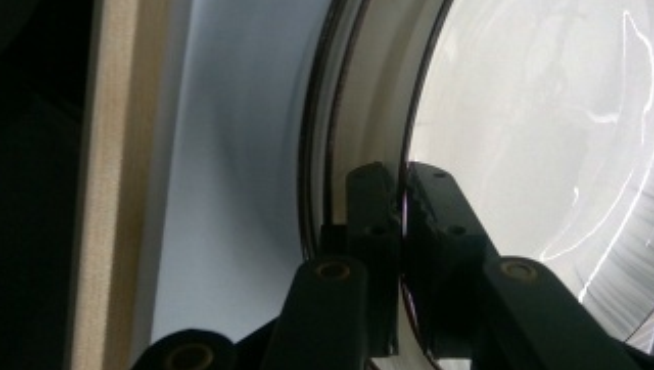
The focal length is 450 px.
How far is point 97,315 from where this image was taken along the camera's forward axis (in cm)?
12.9

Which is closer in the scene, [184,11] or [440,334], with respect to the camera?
[440,334]

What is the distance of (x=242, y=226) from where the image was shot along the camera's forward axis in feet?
0.439

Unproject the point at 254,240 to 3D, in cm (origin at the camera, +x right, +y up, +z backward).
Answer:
(-2.2, -1.7, -13.8)

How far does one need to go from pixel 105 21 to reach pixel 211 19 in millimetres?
26

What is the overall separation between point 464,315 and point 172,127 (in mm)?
83

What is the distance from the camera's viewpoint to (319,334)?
58mm

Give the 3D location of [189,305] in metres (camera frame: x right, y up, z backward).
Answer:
(-0.039, -0.034, -0.129)

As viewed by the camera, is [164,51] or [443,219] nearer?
[443,219]

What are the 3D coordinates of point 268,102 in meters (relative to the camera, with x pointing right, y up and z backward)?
(-0.017, 0.024, -0.129)

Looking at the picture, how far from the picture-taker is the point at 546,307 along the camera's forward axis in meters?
0.061

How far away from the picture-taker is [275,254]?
13.7cm

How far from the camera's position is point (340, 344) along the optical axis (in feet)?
0.183

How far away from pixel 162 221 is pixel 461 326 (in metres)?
0.081

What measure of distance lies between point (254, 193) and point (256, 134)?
0.056 ft

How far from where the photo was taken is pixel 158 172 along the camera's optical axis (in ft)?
0.398

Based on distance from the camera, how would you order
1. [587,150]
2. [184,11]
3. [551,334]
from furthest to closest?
[587,150] → [184,11] → [551,334]

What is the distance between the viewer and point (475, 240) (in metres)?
0.074

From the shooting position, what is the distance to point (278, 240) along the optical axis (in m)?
0.137

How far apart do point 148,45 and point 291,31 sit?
0.038 meters

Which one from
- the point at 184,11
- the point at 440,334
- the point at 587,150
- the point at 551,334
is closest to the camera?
the point at 551,334

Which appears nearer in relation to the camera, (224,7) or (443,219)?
(443,219)

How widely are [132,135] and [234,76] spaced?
3.1 cm
